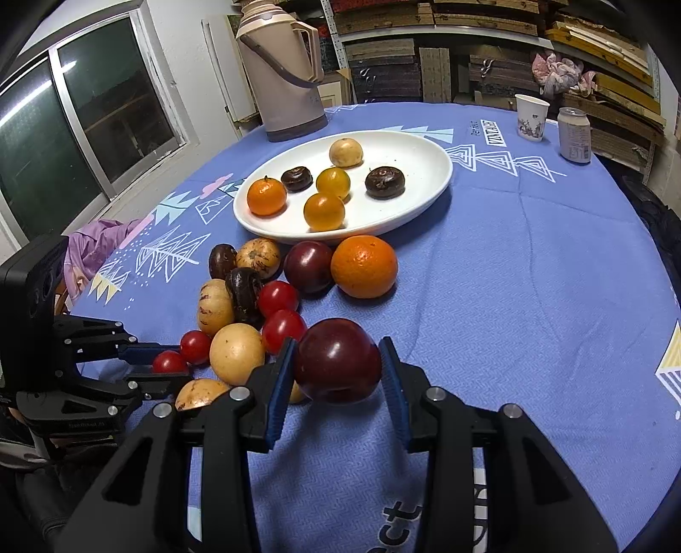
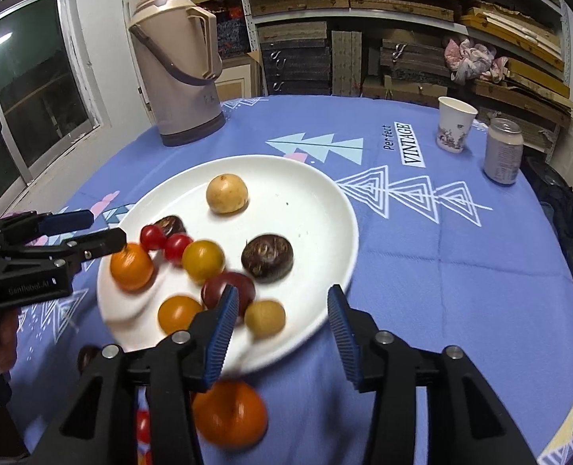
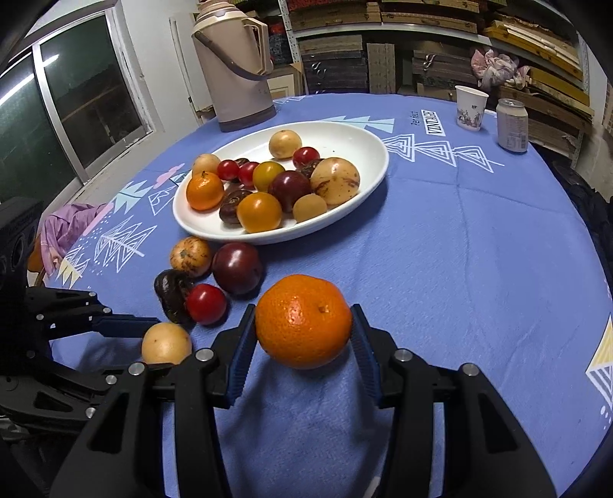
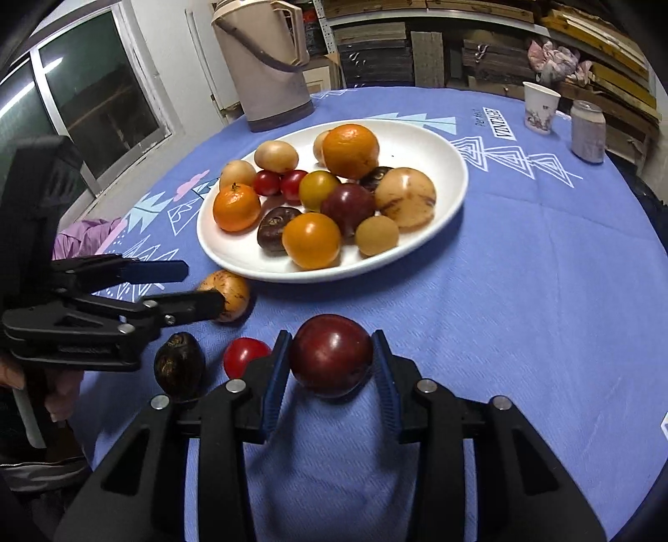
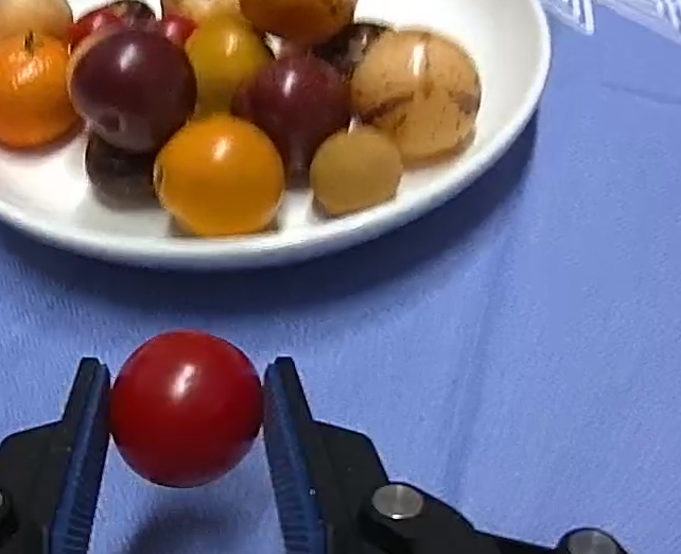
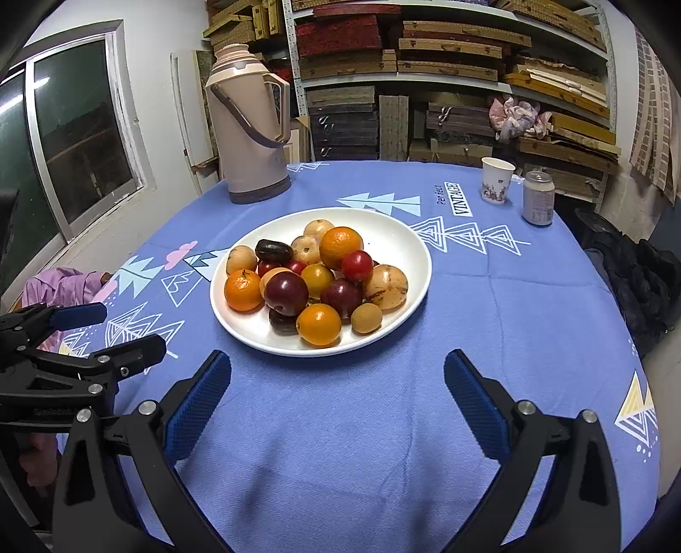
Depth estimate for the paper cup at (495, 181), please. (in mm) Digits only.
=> 417
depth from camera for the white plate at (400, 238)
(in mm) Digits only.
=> 335
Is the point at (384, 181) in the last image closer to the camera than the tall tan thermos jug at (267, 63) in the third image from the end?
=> Nope.
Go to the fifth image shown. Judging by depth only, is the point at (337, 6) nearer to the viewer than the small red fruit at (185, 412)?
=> Nope.
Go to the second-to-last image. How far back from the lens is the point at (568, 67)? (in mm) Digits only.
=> 279
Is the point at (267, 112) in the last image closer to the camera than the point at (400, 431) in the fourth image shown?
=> Nope.
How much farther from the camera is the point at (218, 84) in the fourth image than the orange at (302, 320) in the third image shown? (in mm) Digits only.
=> 1064
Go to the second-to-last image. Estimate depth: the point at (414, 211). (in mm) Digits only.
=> 182
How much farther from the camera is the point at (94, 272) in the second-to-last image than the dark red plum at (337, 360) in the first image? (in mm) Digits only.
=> 116
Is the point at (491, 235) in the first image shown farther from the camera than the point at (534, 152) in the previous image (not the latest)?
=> Nope.
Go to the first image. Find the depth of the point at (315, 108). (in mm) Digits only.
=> 519
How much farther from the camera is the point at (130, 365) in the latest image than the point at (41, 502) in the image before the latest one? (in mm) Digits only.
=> 22
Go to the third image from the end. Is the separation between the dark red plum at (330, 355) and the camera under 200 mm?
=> Yep.
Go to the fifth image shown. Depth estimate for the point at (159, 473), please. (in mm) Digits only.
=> 114
